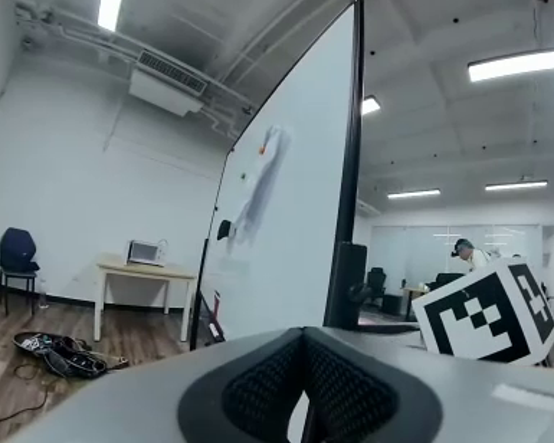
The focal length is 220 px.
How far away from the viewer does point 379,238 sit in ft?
18.143

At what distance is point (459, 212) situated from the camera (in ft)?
13.629

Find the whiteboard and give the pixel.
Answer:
(285, 219)

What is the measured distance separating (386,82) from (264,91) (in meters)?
1.819

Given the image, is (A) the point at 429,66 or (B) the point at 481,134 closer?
(A) the point at 429,66

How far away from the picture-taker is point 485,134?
2664 mm

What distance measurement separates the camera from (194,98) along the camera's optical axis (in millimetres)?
2499

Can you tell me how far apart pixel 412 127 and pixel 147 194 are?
4.319 metres

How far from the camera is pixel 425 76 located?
212.7 centimetres

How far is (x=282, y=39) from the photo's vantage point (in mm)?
1902

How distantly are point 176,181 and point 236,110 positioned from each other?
134.1cm

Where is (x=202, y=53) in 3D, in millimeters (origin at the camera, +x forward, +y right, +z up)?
(2366, -1015, 2143)

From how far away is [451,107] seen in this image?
2454 millimetres

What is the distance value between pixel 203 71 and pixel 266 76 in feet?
2.918

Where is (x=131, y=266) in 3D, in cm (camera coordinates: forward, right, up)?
(189.2, -139.2, -42.3)

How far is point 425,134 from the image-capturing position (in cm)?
326.7

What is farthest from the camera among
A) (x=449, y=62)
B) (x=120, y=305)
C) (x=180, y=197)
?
(x=180, y=197)

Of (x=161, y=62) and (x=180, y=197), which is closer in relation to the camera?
(x=161, y=62)
